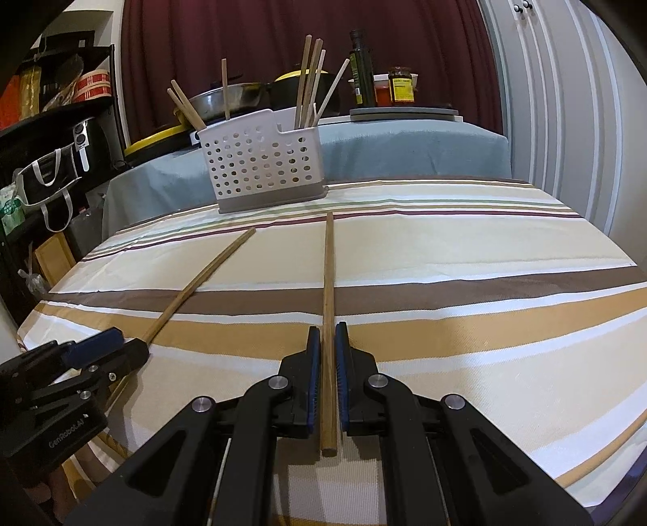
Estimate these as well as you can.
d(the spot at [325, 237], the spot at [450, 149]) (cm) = 43.3
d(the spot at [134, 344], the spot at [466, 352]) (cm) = 19.7
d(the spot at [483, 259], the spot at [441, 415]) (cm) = 15.2
